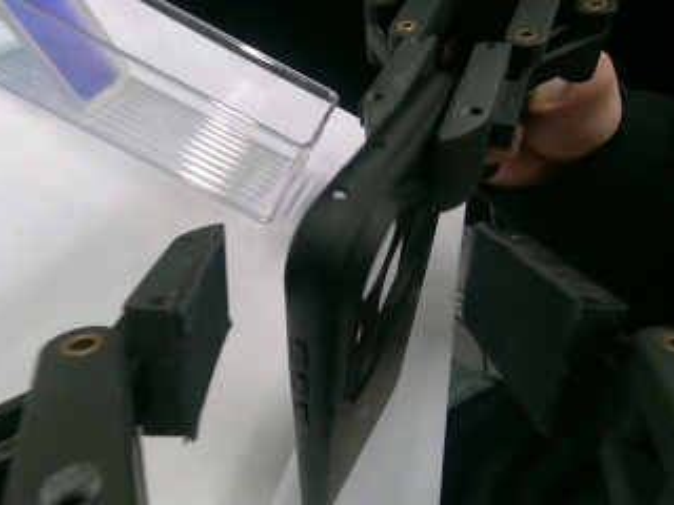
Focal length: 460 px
| the spot at pixel column 418, row 70 vs the spot at pixel column 150, row 97 closest | The spot at pixel column 418, row 70 |
| the spot at pixel column 159, row 367 z-depth | 7 cm |
| nearer to lens (the spot at pixel column 110, row 295 / the spot at pixel column 335, row 270) | The spot at pixel column 335, row 270 |
| lens-to-spot at pixel column 626, row 434 distance | 7 cm |
| estimated depth of the spot at pixel column 441, row 341 | 34 cm |
